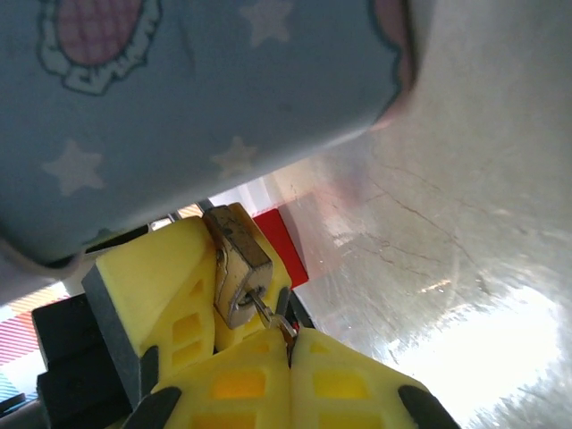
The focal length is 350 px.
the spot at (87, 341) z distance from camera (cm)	13.6
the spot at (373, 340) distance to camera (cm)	15.1
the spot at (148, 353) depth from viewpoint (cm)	9.8
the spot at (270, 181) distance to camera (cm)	24.0
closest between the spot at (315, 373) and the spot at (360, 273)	spot at (315, 373)
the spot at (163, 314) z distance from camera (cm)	9.6
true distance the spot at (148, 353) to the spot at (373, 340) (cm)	9.4
